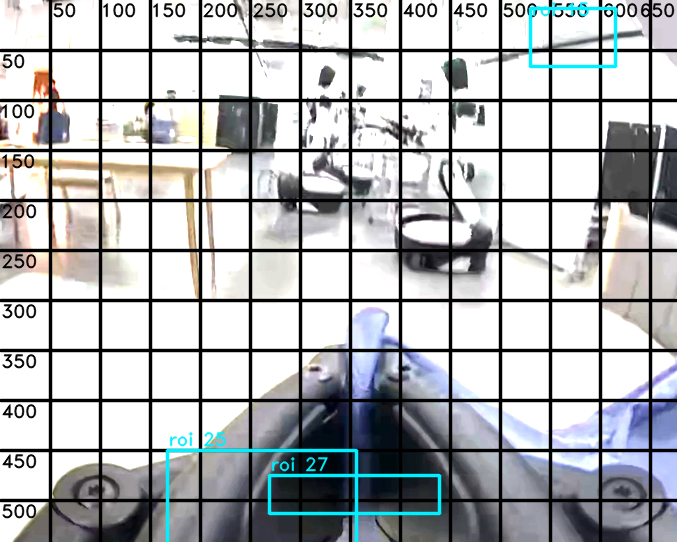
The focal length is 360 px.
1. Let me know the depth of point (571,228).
about 2.44 m
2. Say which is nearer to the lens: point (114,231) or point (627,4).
point (627,4)
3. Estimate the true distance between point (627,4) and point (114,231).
about 3.61 m
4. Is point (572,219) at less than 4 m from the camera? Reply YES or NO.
YES
